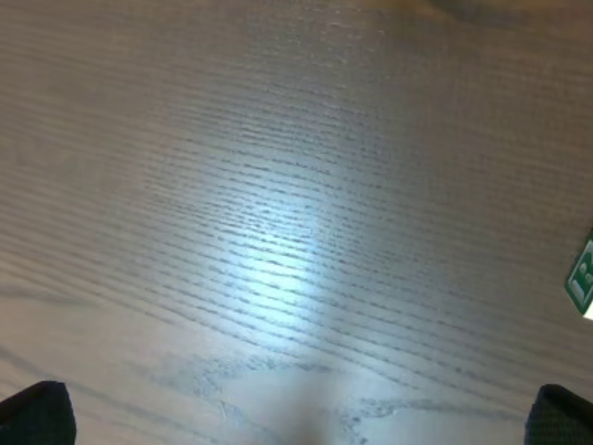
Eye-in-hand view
Tell me whether pixel x=348, y=153 is closer to the camera than pixel x=63, y=201. Reply YES or NO.
YES
Which one is less deep in the scene, pixel x=200, y=358 or pixel x=548, y=52?
pixel x=548, y=52
How much distance separates the camera from pixel x=468, y=441 in centimeters?
26.7 cm
Give me the depth of pixel x=173, y=340. Measure in centimeters.
28.4 cm
I'd like the distance from the camera to pixel x=323, y=256. Measure in centimeters.
24.7 cm
